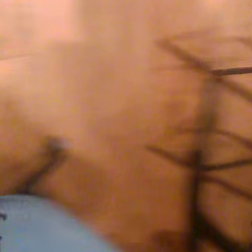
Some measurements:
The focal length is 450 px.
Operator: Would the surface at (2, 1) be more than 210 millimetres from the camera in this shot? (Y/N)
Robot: Y
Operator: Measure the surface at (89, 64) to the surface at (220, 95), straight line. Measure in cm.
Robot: 15.7 centimetres
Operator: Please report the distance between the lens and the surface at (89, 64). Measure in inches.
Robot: 15.1 inches
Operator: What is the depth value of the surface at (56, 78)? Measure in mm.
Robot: 376 millimetres
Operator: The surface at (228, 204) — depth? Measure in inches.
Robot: 22.2 inches
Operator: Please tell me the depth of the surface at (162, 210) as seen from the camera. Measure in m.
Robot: 0.512 metres
